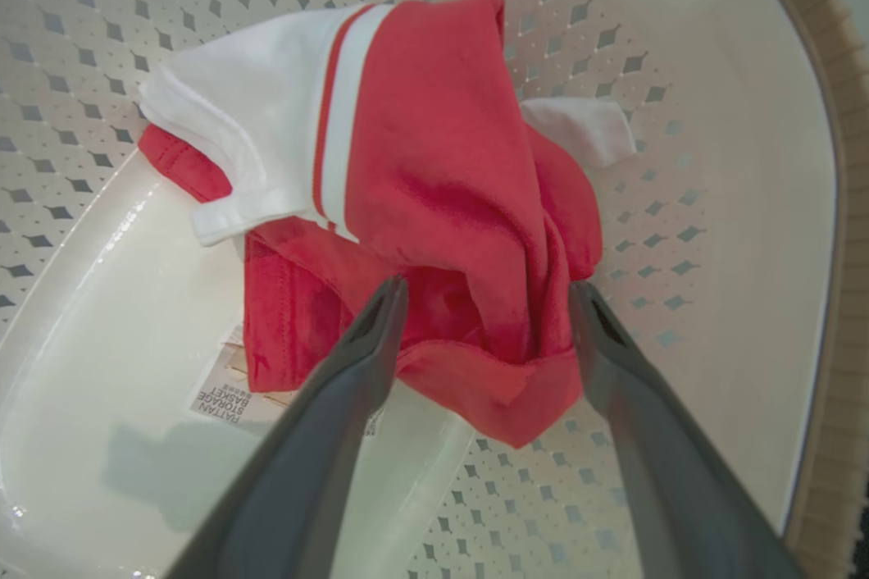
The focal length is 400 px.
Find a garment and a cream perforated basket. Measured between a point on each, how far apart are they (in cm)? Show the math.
Garment: pixel (444, 198), depth ≈ 11.0 cm
Cream perforated basket: pixel (743, 280), depth ≈ 11.5 cm
Gap in the image plane ≈ 8.9 cm
Depth gap = 11.5 - 11.0 = 0.5 cm
Total distance = √(gap in the image plane² + depth gap²) = √(8.9² + 0.5²) = 8.9 cm
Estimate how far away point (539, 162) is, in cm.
14.2
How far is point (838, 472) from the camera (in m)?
0.082
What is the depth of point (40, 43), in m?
0.109
